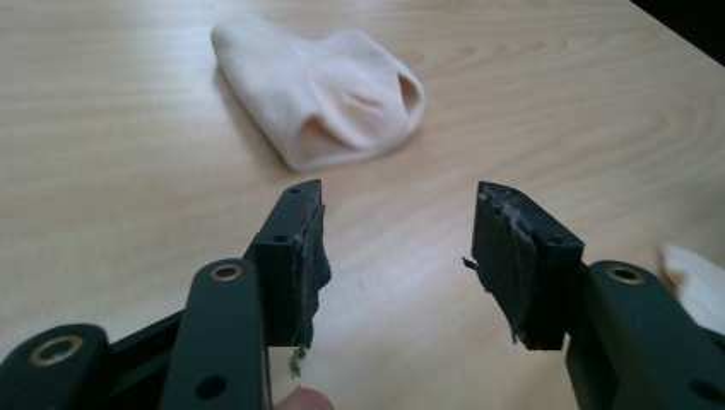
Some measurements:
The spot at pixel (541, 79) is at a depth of 27.1 cm.
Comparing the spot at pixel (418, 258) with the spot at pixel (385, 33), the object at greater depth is the spot at pixel (385, 33).
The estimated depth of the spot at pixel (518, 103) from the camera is 24.3 cm.
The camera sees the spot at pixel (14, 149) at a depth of 13.2 cm.
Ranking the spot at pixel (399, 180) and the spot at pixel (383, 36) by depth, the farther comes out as the spot at pixel (383, 36).
